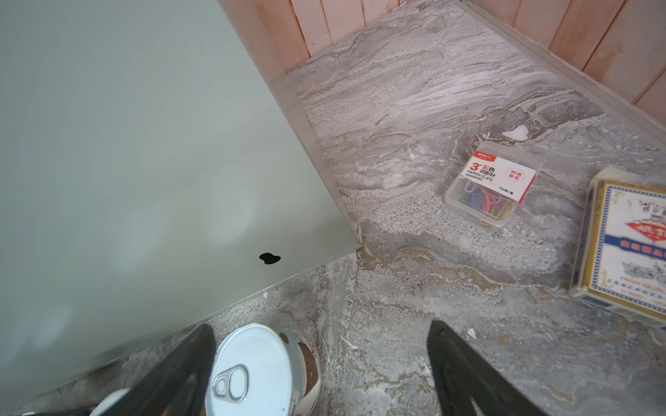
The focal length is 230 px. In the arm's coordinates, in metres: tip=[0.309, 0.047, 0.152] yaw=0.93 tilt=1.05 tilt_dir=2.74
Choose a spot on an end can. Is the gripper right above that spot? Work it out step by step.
End can: pixel (252, 371)
Going straight down, the gripper lands at: (375, 343)
Error right in the picture ≈ -0.082 m
Error up in the picture ≈ -0.017 m
Picture right, in the arm's axes = (cos(yaw), sin(yaw)) = (cos(0.93), sin(0.93)) = (0.598, 0.802)
Picture up, in the arm's axes = (-sin(yaw), cos(yaw)) = (-0.802, 0.598)
Move = error right × picture right + error up × picture up = -0.082 × (0.598, 0.802) + (-0.017) × (-0.802, 0.598) = (-0.035, -0.076) m
Goal = tip + move = (0.309, 0.047) + (-0.035, -0.076) = (0.274, -0.029) m
Length of the move = √((-0.035)² + (-0.076)²) = 0.084 m
Lined up (within 0.02 m)? 0.084 ≥ 0.02, so no
